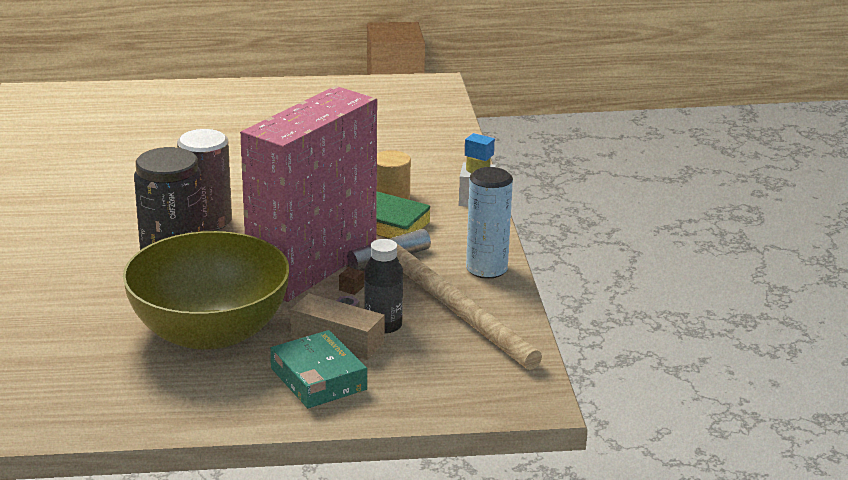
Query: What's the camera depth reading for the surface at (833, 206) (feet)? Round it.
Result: 13 feet
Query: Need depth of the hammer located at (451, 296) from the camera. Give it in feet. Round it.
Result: 6 feet
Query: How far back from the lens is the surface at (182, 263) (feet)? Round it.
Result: 6 feet
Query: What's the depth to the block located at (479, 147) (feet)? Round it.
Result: 6 feet
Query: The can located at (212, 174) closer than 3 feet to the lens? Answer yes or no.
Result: no
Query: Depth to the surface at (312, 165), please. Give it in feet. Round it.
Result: 6 feet
